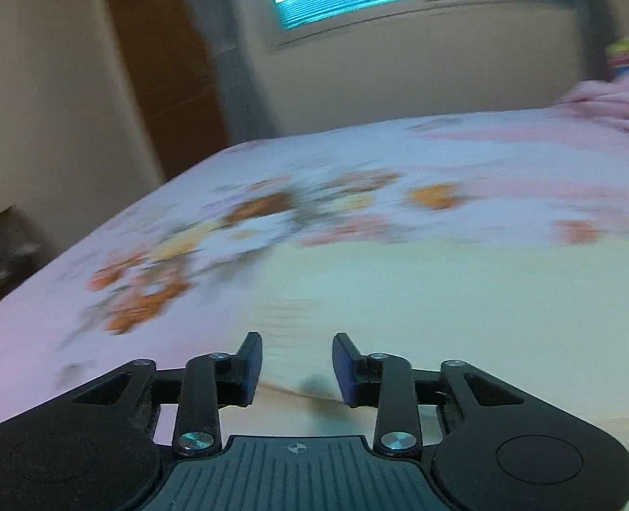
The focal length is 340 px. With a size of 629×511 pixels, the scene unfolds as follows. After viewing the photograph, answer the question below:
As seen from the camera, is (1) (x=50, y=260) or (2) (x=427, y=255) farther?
(1) (x=50, y=260)

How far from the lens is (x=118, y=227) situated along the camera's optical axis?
0.674 m

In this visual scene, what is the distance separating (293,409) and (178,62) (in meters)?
2.214

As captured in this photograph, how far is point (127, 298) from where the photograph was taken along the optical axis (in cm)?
36.7

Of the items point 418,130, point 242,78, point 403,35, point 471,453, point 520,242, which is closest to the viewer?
point 471,453

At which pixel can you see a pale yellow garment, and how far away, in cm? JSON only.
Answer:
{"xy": [459, 308], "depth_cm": 22.1}

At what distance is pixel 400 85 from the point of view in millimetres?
1414

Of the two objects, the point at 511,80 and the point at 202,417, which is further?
the point at 511,80

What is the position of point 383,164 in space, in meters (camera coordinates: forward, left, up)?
(0.539, -0.113, 0.148)

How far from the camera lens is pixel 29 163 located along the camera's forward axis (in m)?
1.486

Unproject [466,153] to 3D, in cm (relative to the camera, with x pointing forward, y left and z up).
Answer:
(49.3, -24.3, 16.1)

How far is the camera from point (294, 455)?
0.176 feet

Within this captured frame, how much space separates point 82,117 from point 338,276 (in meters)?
2.343

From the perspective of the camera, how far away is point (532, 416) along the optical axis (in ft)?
0.188

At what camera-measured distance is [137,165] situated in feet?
7.245

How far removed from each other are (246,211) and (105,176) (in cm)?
203.2

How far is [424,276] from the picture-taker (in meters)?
0.263

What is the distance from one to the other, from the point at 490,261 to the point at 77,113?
244.4 cm

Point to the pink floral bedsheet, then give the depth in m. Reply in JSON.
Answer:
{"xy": [344, 160], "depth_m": 0.613}
